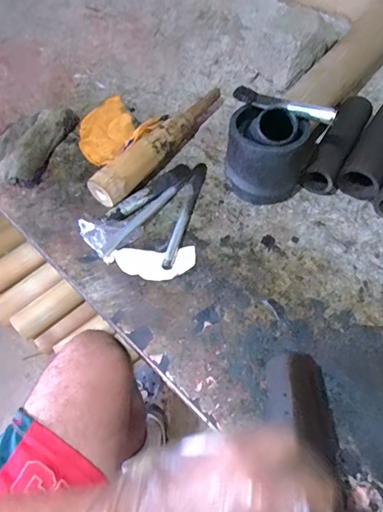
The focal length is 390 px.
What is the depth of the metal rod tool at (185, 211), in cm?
55.5
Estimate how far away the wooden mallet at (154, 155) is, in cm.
60.5
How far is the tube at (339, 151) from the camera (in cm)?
59.3
